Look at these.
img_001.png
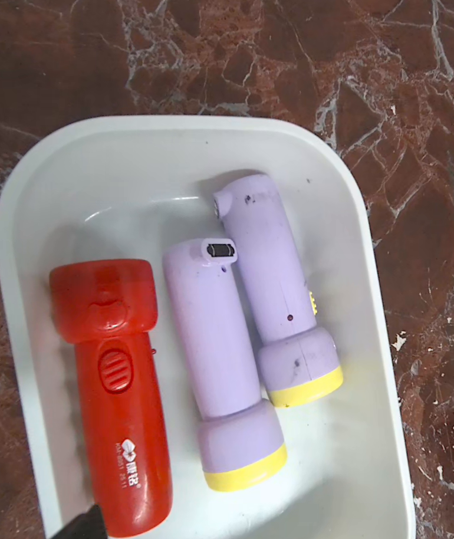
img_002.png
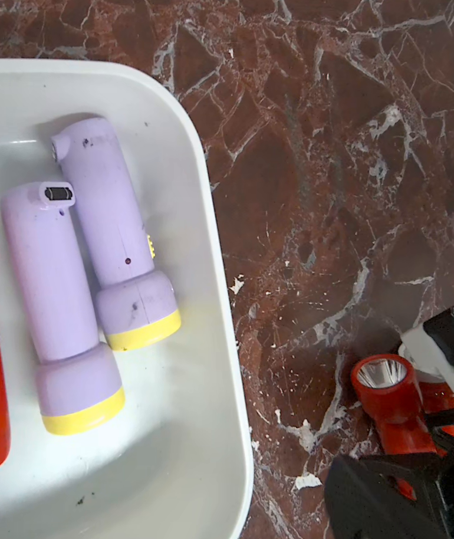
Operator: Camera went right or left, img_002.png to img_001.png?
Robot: left
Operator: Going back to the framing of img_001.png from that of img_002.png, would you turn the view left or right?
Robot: left
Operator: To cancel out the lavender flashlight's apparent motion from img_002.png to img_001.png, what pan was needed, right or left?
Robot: right
